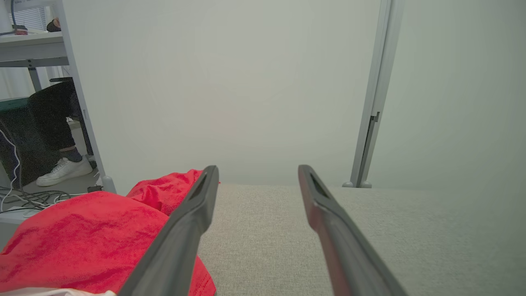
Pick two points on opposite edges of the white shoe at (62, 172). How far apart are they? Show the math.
Real span ≈ 12.6 cm
Opposite edges: (59, 160), (65, 180)
Apparent span = √((65 − 59)² + (180 − 160)²) = 21 px
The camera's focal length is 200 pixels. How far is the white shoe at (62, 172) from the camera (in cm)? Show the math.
Depth = focal length × real span ÷ apparent span = 200 × 12.6 ÷ 21 = 120.0 cm
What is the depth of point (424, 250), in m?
0.27
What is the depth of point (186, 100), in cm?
65.2
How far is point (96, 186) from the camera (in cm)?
103.5
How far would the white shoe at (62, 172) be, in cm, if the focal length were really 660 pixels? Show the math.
Depth = focal length × real span ÷ apparent span = 660 × 12.6 ÷ 21 = 396.0 cm
